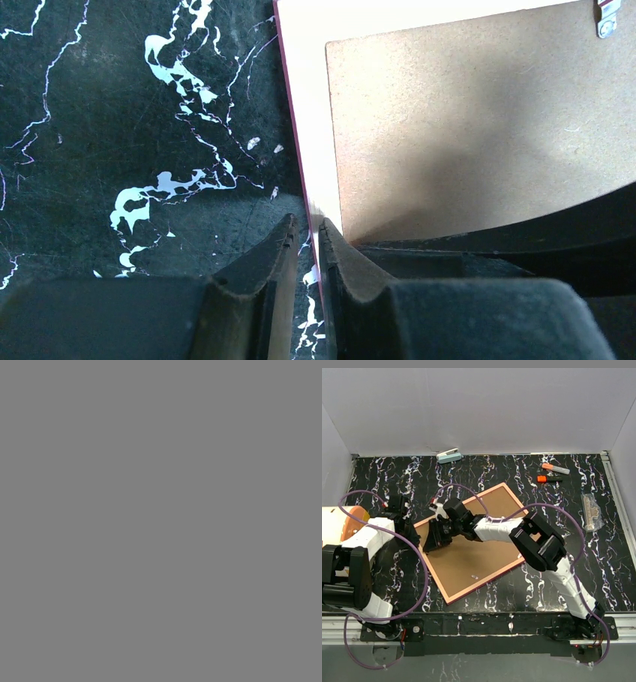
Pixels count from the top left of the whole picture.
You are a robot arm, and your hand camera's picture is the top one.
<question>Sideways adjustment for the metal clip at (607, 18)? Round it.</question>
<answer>That's 5 inches to the right.</answer>
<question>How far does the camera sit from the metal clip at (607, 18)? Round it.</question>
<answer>It's about 5 inches away.</answer>
